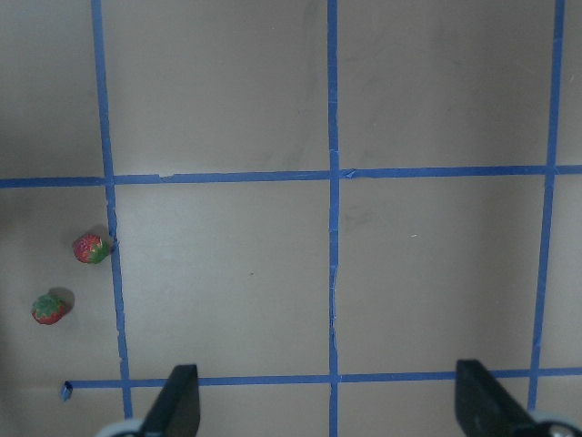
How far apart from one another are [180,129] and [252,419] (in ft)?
1.133

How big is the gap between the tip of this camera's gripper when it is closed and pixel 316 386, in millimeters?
364

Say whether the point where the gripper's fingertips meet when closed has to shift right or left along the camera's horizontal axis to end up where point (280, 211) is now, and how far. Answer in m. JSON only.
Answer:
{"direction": "left", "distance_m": 0.025}

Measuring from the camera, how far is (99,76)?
17.54 inches

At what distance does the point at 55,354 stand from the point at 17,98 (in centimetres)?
28.9

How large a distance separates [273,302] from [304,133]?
0.193 metres

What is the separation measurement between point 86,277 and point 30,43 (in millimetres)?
256

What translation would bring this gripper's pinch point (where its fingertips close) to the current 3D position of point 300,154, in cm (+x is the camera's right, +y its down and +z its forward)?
(-0.3, -12.9, 29.8)

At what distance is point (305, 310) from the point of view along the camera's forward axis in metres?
0.483

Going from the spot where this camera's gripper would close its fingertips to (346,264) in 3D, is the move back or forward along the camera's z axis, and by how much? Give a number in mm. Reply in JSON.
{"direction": "forward", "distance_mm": 316}

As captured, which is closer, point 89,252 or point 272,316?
point 89,252

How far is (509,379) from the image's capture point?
49.9 cm

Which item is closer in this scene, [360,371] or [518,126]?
[518,126]

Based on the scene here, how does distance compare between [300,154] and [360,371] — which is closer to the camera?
[300,154]

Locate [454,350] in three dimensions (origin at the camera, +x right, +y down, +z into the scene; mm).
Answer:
(189, 153, 492)

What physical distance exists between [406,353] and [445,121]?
0.875ft

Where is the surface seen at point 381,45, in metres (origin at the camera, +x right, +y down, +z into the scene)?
(0.094, -0.184, 0.443)

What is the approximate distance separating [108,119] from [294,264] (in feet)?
0.836

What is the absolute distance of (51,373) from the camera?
49.2cm

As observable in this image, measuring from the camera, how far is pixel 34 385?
1.619ft

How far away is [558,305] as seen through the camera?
0.486 metres

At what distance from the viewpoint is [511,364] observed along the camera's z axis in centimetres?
49.6

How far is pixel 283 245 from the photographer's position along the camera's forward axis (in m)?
0.472

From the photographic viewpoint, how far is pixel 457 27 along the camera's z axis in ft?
1.446

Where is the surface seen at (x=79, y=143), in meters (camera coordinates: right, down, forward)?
(-0.230, -0.083, 0.455)
